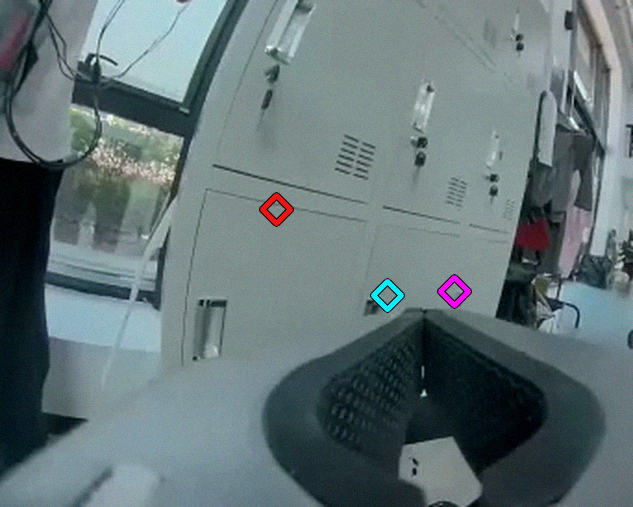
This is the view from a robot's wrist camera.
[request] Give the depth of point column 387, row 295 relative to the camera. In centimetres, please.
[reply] About 56.3 centimetres.
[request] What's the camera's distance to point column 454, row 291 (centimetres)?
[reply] Close to 67.0 centimetres.
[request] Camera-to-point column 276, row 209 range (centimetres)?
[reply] I'd estimate 41.4 centimetres.
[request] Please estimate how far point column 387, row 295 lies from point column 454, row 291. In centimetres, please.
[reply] Just about 23.0 centimetres.
